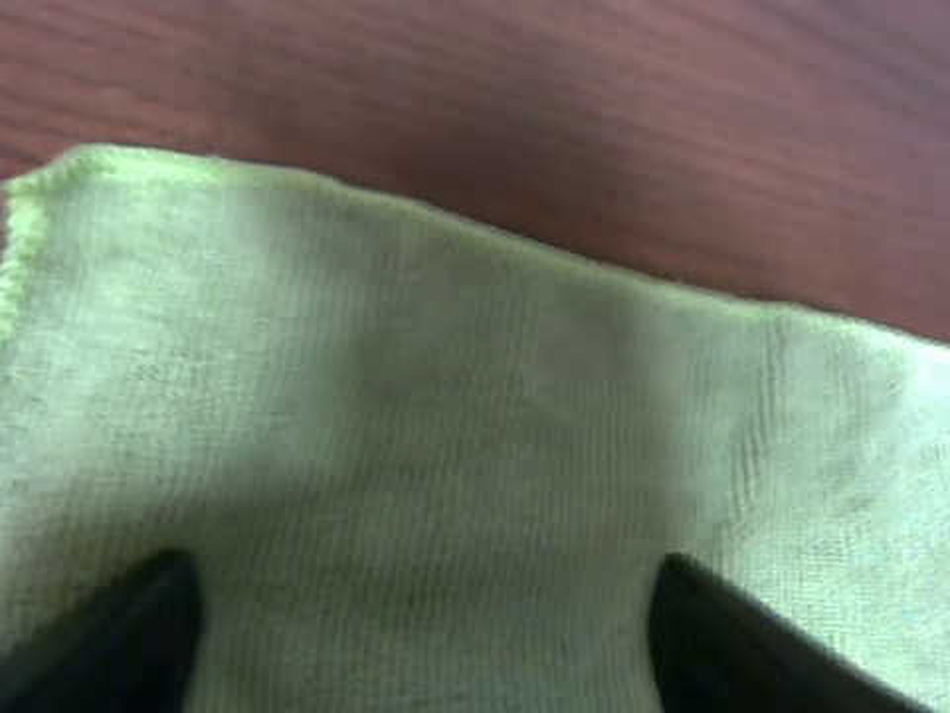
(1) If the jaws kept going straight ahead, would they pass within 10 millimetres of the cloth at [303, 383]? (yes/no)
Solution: no
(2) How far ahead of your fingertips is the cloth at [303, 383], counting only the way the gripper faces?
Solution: 2.9 centimetres
